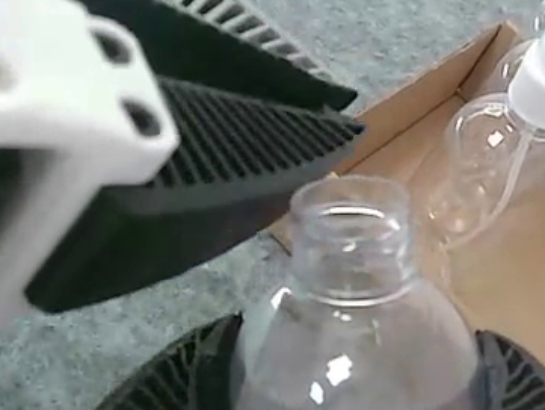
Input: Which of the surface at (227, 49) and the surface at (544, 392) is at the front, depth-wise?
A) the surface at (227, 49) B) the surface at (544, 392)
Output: B)
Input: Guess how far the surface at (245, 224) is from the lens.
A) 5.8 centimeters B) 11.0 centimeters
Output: B)
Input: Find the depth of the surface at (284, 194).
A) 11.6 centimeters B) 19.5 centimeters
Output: A)
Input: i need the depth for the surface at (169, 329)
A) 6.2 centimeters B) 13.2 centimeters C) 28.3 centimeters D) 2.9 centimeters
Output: C)
